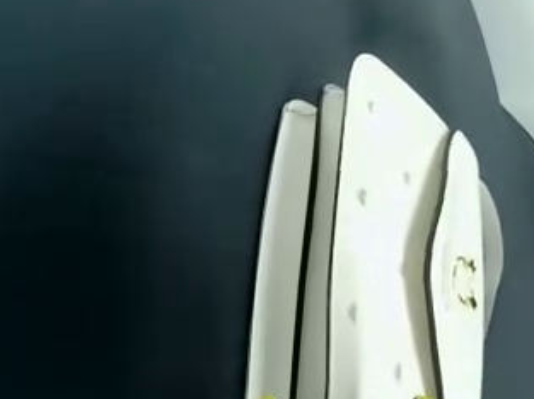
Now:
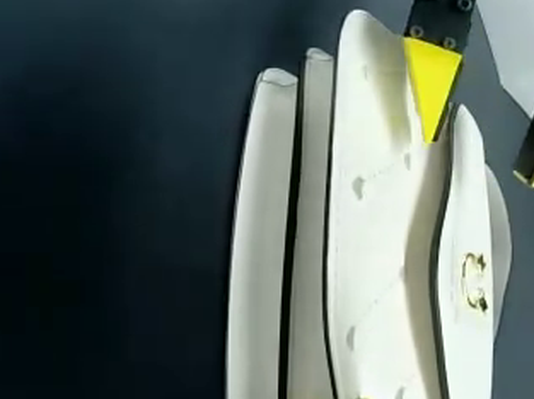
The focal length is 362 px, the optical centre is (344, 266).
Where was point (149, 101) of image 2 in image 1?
[193, 124]
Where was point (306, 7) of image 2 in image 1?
[321, 44]
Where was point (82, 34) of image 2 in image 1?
[136, 64]
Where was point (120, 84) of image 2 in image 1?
[169, 108]
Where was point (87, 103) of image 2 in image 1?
[143, 122]
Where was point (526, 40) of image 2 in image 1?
[525, 66]
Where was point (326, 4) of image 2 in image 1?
[338, 40]
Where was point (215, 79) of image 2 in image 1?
[246, 107]
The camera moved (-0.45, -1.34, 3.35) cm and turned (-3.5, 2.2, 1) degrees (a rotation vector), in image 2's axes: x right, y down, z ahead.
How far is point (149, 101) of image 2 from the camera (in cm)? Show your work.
Match in image 1: (193, 124)
Lens distortion: too large to triangulate
Estimated depth ≈ 12.0 cm
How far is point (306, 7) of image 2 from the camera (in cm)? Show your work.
Match in image 1: (321, 44)
Lens distortion: too large to triangulate
Estimated depth ≈ 18.4 cm
